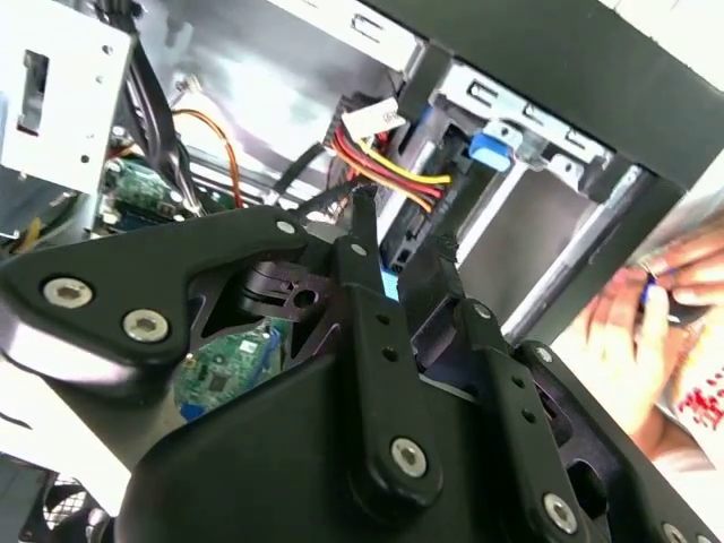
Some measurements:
Query: Depth estimate for the spot at (x=184, y=334), please. Measure in m. Format: JSON
Result: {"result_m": 0.070}
Query: The spot at (x=134, y=118) is how far from the spot at (x=304, y=206) in m? Format: JSON
Result: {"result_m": 0.090}
Query: Along the viewing direction, how far away is the spot at (x=134, y=118) in m? Format: JSON
Result: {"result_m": 0.207}
Query: I want to know how far the spot at (x=92, y=332) is from the camera. Measure in m. Format: JSON
Result: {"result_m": 0.062}
Query: Please tell me the depth of the spot at (x=379, y=396) as seen from the camera. Measure in m. Format: JSON
Result: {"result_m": 0.071}
Query: From the camera, how far is the spot at (x=304, y=206) in m? Format: JSON
Result: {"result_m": 0.203}
